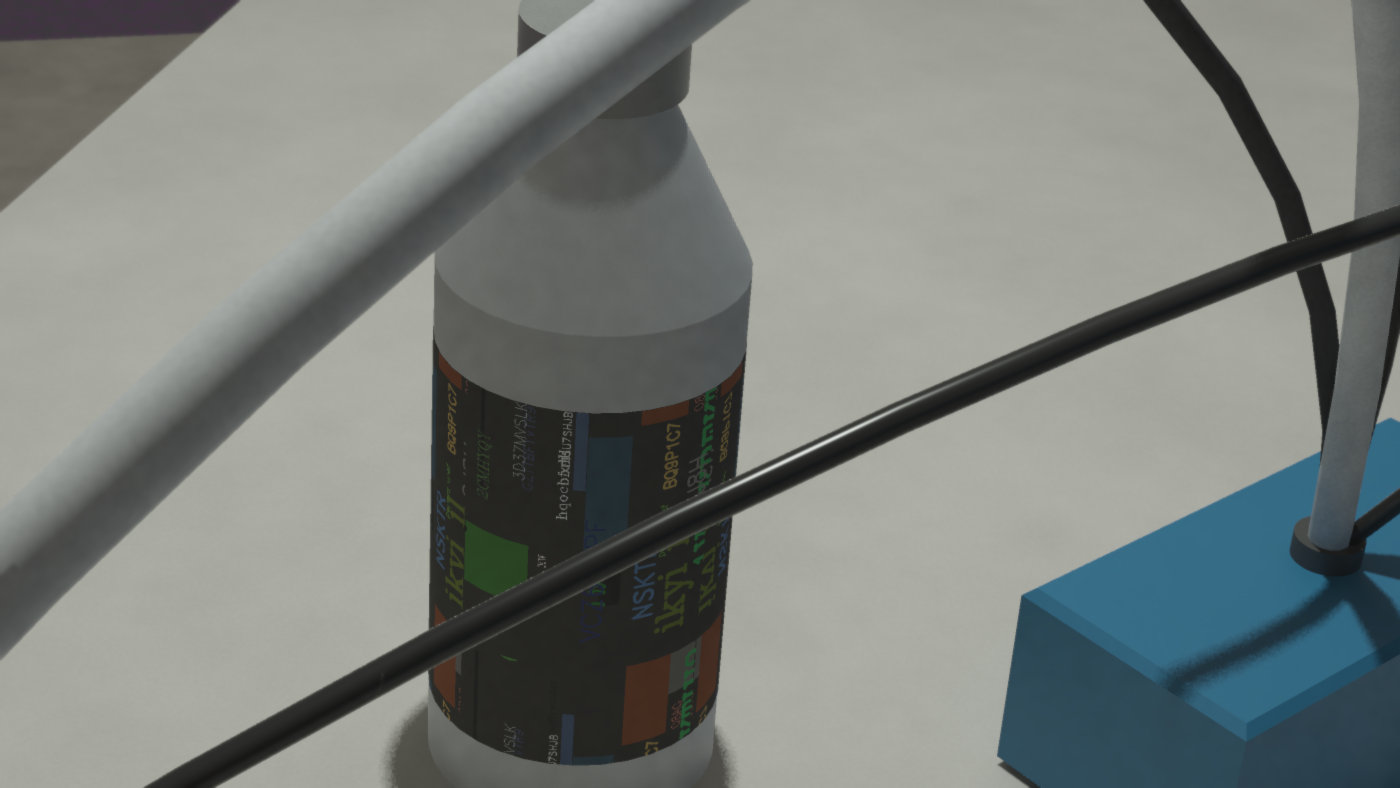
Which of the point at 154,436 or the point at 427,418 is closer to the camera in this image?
the point at 154,436

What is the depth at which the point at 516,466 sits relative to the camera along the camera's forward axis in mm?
470

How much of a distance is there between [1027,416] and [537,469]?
21.4cm

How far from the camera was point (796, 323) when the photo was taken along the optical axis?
0.685 meters

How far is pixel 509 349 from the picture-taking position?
459mm

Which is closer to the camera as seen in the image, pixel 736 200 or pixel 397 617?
pixel 397 617

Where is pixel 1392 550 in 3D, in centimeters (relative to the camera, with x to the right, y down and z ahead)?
(13.8, 3.1, 53.1)

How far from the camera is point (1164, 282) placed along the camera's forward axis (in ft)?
2.355

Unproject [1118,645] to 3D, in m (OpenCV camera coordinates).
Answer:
(0.078, 0.047, 0.498)

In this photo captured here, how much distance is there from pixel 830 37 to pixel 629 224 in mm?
408

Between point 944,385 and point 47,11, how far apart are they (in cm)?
267.0

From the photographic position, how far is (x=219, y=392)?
210 millimetres

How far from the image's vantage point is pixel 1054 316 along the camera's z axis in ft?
2.287

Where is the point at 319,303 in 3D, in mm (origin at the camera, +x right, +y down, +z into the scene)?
(-31, -7, 214)

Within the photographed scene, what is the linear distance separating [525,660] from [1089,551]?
165 millimetres

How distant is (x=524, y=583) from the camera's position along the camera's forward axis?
0.996 ft

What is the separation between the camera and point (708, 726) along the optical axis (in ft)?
1.705

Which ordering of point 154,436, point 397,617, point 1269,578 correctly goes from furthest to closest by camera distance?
point 397,617
point 1269,578
point 154,436

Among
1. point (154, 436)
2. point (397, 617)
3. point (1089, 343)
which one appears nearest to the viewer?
point (154, 436)

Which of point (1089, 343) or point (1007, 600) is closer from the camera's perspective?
point (1089, 343)

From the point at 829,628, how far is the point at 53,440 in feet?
0.613

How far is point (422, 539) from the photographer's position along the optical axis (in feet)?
1.933

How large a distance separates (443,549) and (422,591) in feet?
0.264
